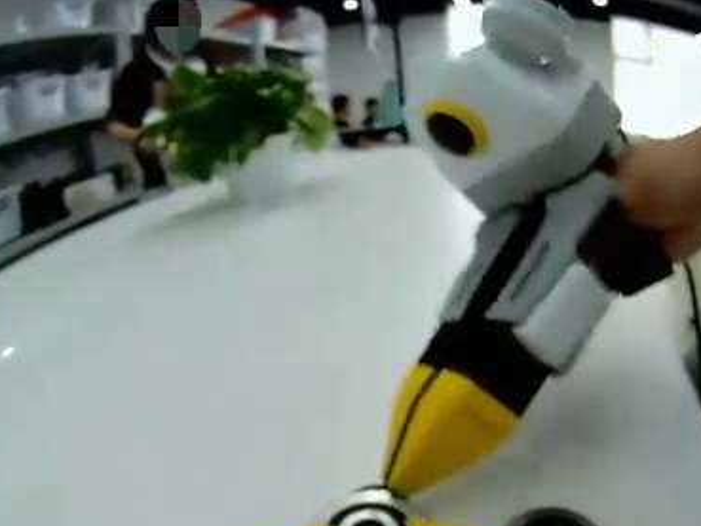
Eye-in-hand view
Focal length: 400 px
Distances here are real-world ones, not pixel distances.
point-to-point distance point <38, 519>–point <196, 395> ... 121mm
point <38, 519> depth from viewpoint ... 124mm
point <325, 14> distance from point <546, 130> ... 5505mm
